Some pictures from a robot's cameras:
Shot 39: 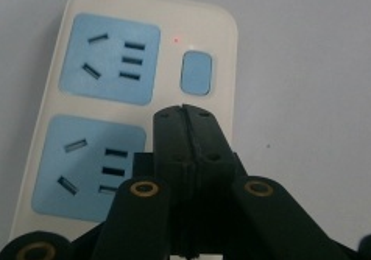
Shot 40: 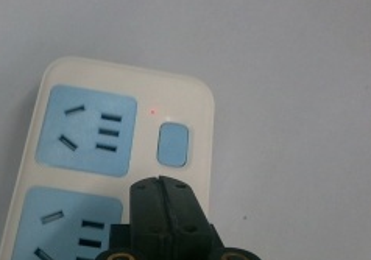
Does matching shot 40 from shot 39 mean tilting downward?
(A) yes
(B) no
(B)
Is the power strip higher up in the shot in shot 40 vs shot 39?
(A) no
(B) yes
(A)
